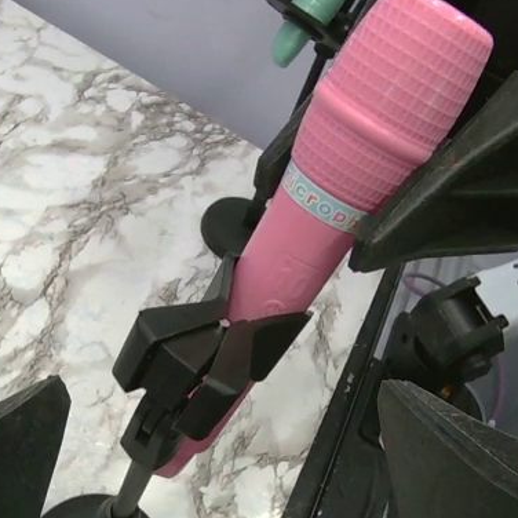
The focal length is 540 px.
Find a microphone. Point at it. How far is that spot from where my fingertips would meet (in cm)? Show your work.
Where the fingertips would meet: pixel (225, 395), depth ≈ 14.9 cm
Microphone: pixel (397, 87), depth ≈ 15.4 cm
Ahead = object depth - fingertip depth = 15.4 - 14.9 = 0.5 cm
Right of the fingertips ≈ 4.9 cm
Down from the fingertips ≈ -8.8 cm
Straight-line distance = √(ahead² + right² + down²) = √(0.5² + 4.9² + (-8.8)²) = 10.1 cm
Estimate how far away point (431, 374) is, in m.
0.550
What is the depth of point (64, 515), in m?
0.415
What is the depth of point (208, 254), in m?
0.634
